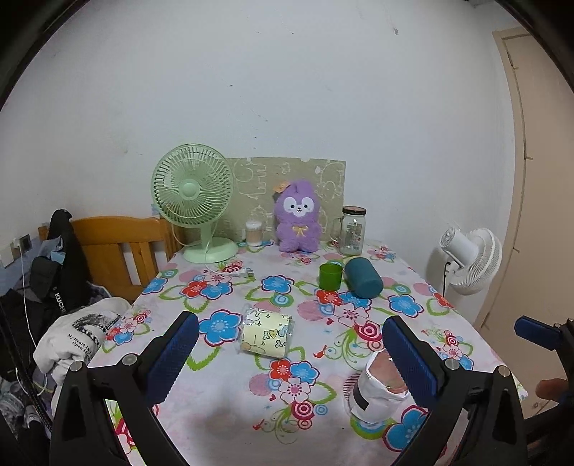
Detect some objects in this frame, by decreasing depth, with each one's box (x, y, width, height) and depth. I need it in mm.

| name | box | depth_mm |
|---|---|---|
| wooden chair | [71, 216, 110, 87] | 653 |
| purple plush toy | [274, 180, 48, 72] | 644 |
| glass jar | [331, 206, 36, 50] | 625 |
| green desk fan | [151, 144, 87, 120] | 463 |
| green plastic cup | [319, 263, 24, 28] | 455 |
| blue cylindrical container | [344, 257, 39, 42] | 423 |
| yellow patterned packet | [240, 306, 53, 52] | 274 |
| white paper-wrapped cup | [349, 350, 60, 74] | 172 |

